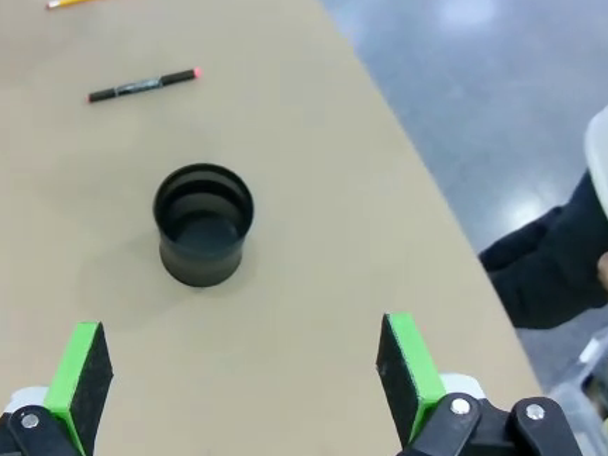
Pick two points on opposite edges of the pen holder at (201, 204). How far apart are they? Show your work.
Physical size ≈ 11.6 cm
Edges: (203, 163), (203, 286)
Apparent size = 286 - 163 = 123 px
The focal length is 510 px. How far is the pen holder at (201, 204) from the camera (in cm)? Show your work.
Distance = focal length · physical size / apparent size = 510 · 11.6 / 123 = 48.1 cm
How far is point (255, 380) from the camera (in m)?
0.451
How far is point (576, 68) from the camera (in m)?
2.057
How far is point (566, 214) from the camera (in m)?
0.845
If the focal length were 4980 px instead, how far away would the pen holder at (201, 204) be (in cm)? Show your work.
Distance = focal length · physical size / apparent size = 4980 · 11.6 / 123 = 469.7 cm
